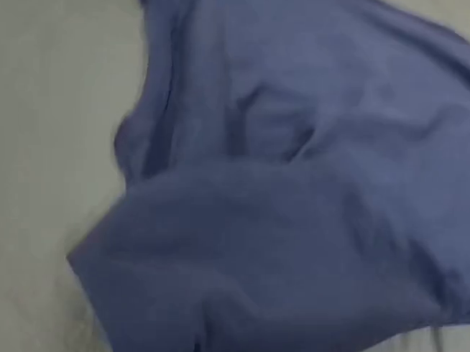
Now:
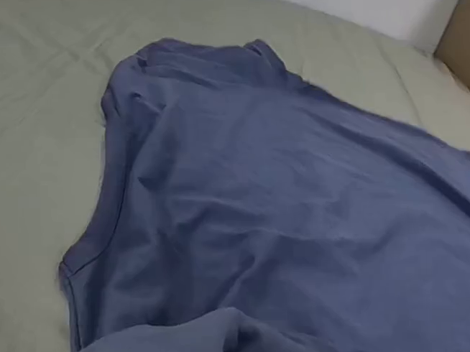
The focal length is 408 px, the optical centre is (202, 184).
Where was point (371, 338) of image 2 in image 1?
[431, 218]
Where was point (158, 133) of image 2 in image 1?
[200, 15]
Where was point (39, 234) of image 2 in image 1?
[87, 111]
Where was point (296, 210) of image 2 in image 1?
[346, 91]
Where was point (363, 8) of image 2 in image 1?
out of view
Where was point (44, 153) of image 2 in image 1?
[82, 35]
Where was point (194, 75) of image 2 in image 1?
out of view
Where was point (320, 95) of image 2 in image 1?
out of view
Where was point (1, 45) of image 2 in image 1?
out of view
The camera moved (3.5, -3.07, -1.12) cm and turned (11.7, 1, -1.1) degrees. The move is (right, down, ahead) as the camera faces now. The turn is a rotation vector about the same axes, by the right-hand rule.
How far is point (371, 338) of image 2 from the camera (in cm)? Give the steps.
Match in image 1: (431, 218)
Lens distortion: too large to triangulate
Estimated depth ≈ 26.1 cm
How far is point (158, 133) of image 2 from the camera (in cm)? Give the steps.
Match in image 1: (200, 15)
Lens distortion: too large to triangulate
Estimated depth ≈ 36.6 cm
